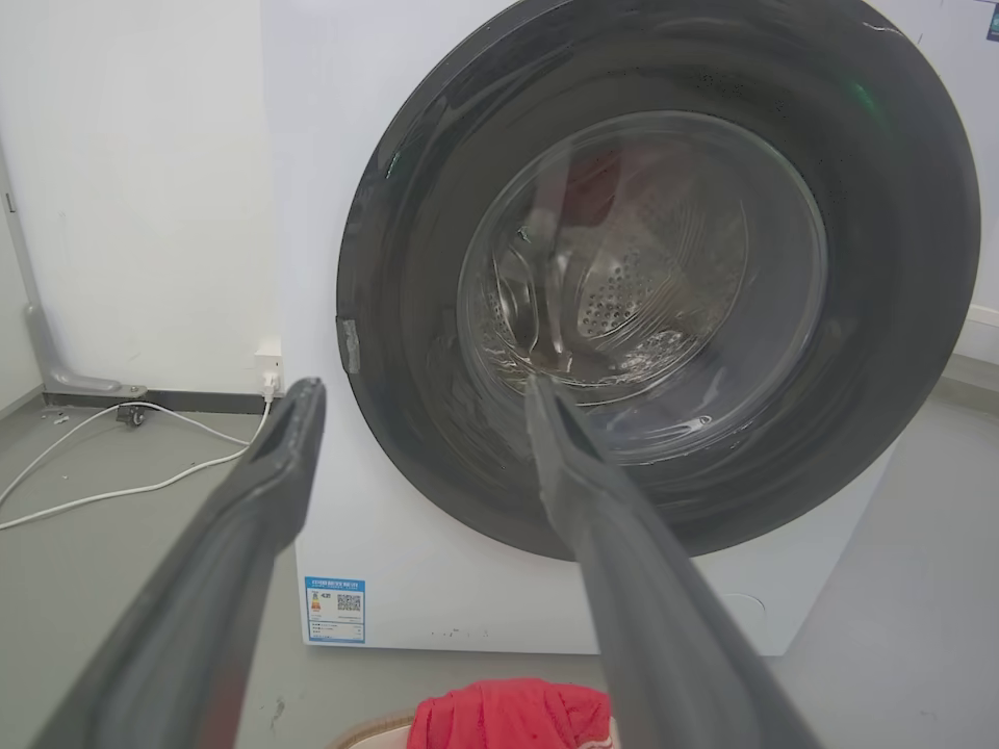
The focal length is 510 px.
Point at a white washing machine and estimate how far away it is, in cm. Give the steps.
Position in the image: (636, 199)
Edges: (283, 327), (959, 327)
Apparent size = 959 - 283 = 676 px
Physical size: about 54.0 cm
Depth = focal length * physical size / apparent size = 510 * 54.0 / 676 = 40.7 cm
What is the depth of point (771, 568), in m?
0.57
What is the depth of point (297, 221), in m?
0.40
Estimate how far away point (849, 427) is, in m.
0.42
